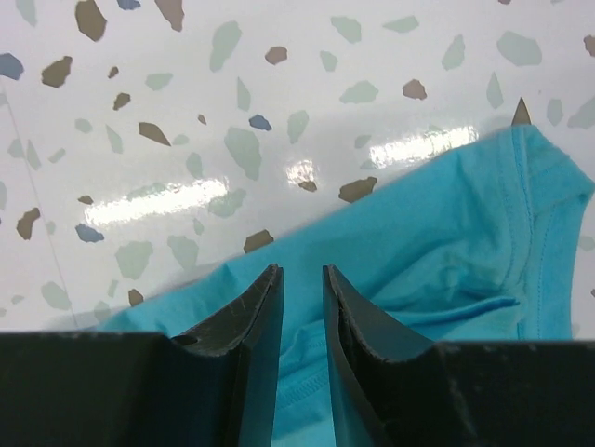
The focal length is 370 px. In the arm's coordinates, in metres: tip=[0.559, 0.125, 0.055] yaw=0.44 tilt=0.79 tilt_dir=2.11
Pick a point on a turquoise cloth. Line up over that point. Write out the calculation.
Turquoise cloth: pixel (461, 247)
Where the gripper would land: (308, 259)
Offset right in the picture ~ 0.071 m
Offset up in the picture ~ 0.008 m
Picture right, in the arm's axes = (cos(yaw), sin(yaw)) = (cos(0.44), sin(0.44)) = (0.905, 0.426)
Picture up, in the arm's axes = (-sin(yaw), cos(yaw)) = (-0.426, 0.905)
Move = offset right * picture right + offset up * picture up = 0.071 * (0.905, 0.426) + 0.008 * (-0.426, 0.905) = (0.061, 0.037) m
Target = tip + move = (0.559, 0.125) + (0.061, 0.037) = (0.620, 0.162) m
Length of the move = sqrt(0.061**2 + 0.037**2) = 0.071 m
Lined up already (within 0.02 m)? 0.071 >= 0.02, so no
